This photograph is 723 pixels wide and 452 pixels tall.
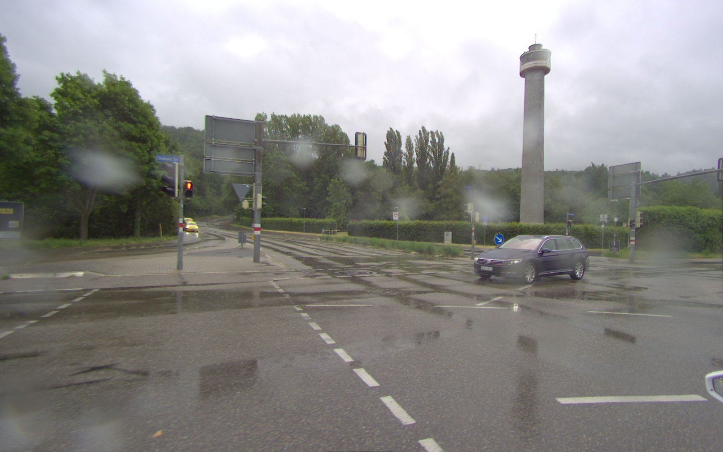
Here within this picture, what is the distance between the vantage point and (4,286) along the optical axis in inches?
335

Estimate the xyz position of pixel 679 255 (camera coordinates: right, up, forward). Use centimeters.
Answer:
(2262, -186, 2661)

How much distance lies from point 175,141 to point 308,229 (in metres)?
35.0

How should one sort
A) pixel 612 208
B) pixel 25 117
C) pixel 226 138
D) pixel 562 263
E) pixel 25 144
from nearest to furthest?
pixel 562 263 < pixel 226 138 < pixel 25 117 < pixel 25 144 < pixel 612 208

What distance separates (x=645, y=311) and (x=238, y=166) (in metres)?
15.0

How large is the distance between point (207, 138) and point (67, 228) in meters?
28.3

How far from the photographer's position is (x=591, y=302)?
8.03m

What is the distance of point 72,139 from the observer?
884 inches

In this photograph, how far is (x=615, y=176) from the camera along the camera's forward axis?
27.8 meters

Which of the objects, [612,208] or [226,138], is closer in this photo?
[226,138]

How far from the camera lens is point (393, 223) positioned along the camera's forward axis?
52307 mm

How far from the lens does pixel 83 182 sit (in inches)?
1014

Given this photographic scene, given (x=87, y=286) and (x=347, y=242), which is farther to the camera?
(x=347, y=242)

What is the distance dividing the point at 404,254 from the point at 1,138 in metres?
23.4

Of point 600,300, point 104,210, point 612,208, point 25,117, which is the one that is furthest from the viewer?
point 612,208

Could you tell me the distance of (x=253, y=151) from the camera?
16348mm

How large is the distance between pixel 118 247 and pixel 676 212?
143 ft

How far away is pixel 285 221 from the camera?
3059 inches

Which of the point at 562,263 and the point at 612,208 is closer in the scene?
the point at 562,263

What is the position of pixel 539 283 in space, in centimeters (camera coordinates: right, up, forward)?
(538, -163, 1142)

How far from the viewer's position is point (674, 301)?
8.25m

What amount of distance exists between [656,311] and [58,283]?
522 inches

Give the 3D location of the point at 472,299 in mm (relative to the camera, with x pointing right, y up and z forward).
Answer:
(6597, -4122, 22519)
